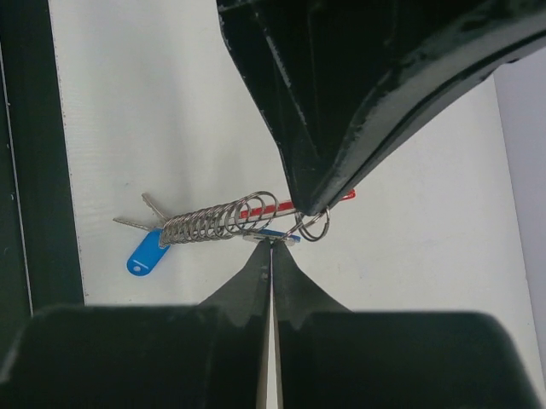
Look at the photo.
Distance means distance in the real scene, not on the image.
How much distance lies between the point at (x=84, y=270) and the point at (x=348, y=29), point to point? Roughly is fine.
A straight line from the point at (x=84, y=270) to the point at (x=348, y=29) would be 28 cm long.
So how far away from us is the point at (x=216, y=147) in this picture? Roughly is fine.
The estimated depth of the point at (x=216, y=147) from the camera is 34 cm.
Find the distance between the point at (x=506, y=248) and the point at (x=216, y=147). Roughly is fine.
The point at (x=506, y=248) and the point at (x=216, y=147) sit about 55 cm from each other.
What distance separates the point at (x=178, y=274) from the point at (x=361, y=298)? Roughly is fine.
The real-world distance between the point at (x=178, y=274) and the point at (x=361, y=298) is approximately 23 cm.
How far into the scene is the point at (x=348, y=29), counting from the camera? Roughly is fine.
The camera depth at the point at (x=348, y=29) is 8 cm.
